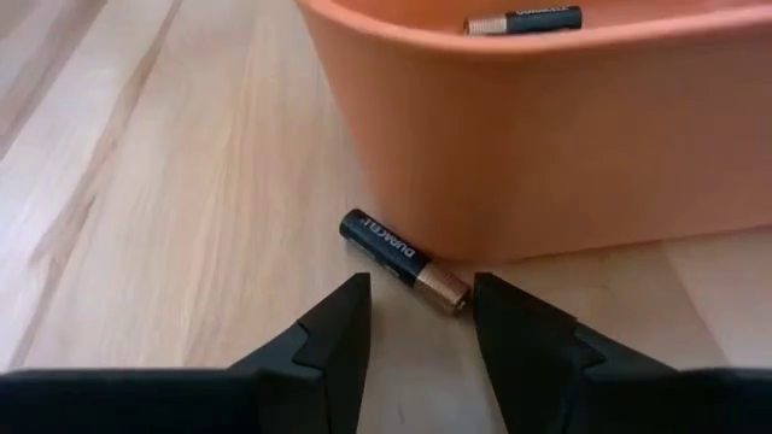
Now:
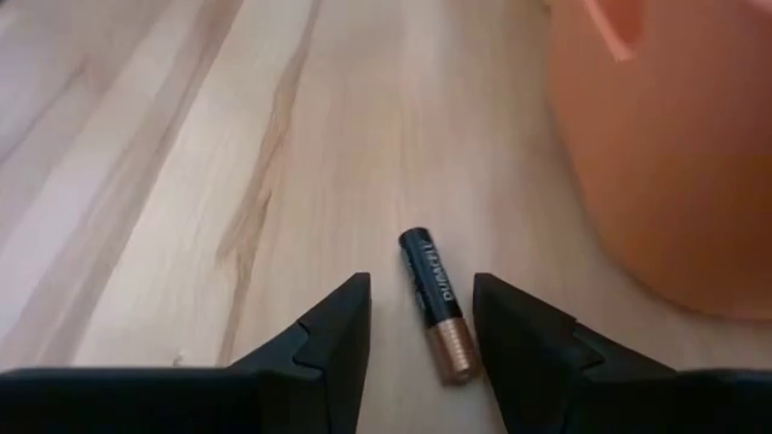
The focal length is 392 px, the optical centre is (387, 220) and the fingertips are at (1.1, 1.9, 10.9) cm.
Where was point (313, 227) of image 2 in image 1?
[132, 222]
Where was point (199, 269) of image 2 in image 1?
[11, 270]
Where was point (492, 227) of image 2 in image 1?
[302, 206]
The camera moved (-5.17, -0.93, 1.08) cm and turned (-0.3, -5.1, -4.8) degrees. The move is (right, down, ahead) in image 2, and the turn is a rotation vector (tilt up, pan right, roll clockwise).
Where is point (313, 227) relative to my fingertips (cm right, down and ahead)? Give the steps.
Same point in image 1: (132, 222)
Lens distortion: small
Corrected for the turn = (132, 222) rotated by (0.3, 5.1, 4.8) degrees = (180, 201)
Parallax in x = 180 - 313 = -133 px
Pixels from centre = 180 - 387 = -207 px
Depth = (focal length * move right - pixels from centre * move ahead) / parallax = (392 * (-5.17) - (-207) * 1.08) / (-133) = (-2026.64 - (-223.56)) / (-133) = -1803.08 / (-133) = 13.6 cm
Right of the camera = (x - centre x) * depth / focal length = (313 - 387) * 13.6 / 392 = -2.6 cm
Down from the camera = (y - centre y) * depth / focal length = (227 - 220) * 13.6 / 392 = 0.2 cm
From the fingertips = (right, down, depth) - fingertips = (-2.6, 0.2, 13.6) - (1.1, 1.9, 10.9) = (-3.7, -1.7, 2.7) cm
Would the fingertips close on that exact spot? no
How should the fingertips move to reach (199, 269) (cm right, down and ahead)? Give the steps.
Same point in image 1: (11, 270)
Lens distortion: small
Corrected for the turn = (11, 270) rotated by (0.3, 5.1, 4.8) degrees = (71, 236)
Parallax in x = 71 - 199 = -128 px
Pixels from centre = 71 - 387 = -316 px
Depth = (focal length * move right - pixels from centre * move ahead) / parallax = (392 * (-5.17) - (-316) * 1.08) / (-128) = (-2026.64 - (-341.28)) / (-128) = -1685.36 / (-128) = 13.2 cm
Right of the camera = (x - centre x) * depth / focal length = (199 - 387) * 13.2 / 392 = -6.3 cm
Down from the camera = (y - centre y) * depth / focal length = (269 - 220) * 13.2 / 392 = 1.6 cm
From the fingertips = (right, down, depth) - fingertips = (-6.3, 1.6, 13.2) - (1.1, 1.9, 10.9) = (-7.4, -0.3, 2.3) cm
Would the fingertips close on that exact spot? no
